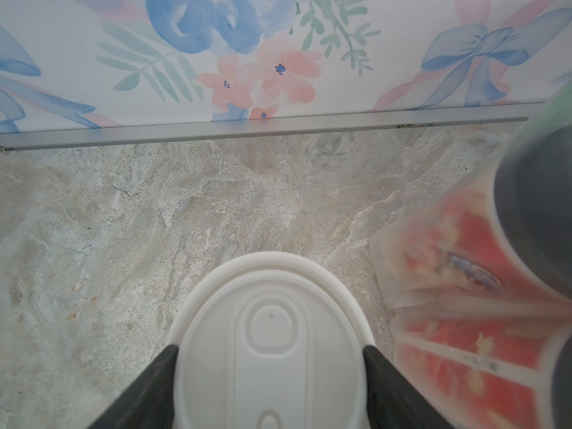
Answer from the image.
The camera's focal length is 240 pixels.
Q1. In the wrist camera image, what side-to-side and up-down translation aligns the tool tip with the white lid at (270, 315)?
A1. 0.1 in left; 0.6 in up

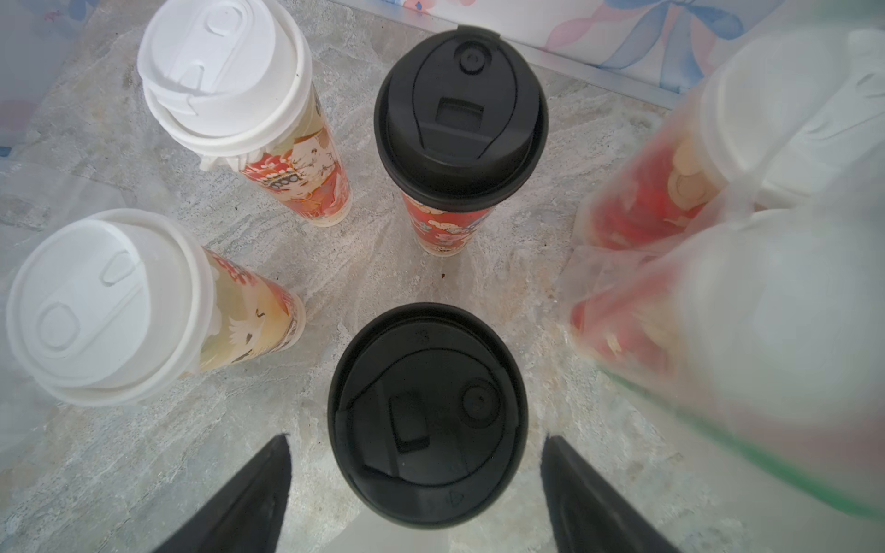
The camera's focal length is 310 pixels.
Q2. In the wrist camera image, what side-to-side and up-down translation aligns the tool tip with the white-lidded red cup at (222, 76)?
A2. 4.0 in left; 4.0 in up

